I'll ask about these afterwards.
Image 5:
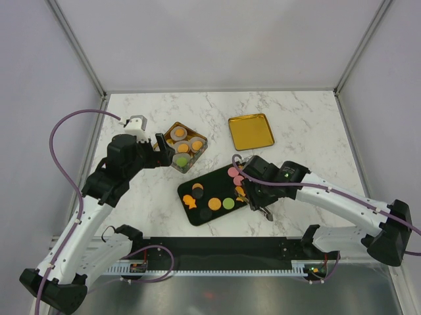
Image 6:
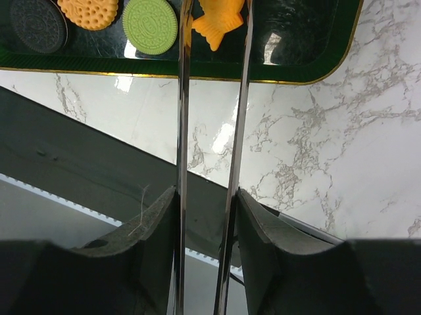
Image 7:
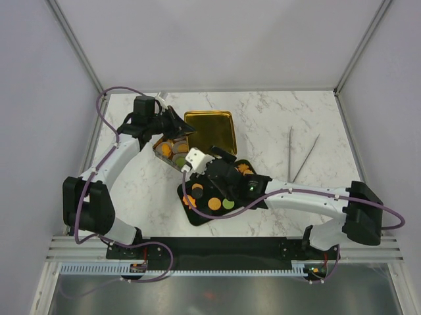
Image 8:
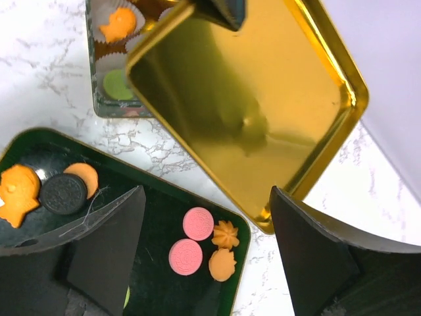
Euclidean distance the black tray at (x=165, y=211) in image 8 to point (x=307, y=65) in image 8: 24 centimetres
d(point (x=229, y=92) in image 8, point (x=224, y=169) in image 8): 6 centimetres
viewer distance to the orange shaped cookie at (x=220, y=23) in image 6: 19 centimetres
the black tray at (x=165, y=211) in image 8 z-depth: 34 centimetres
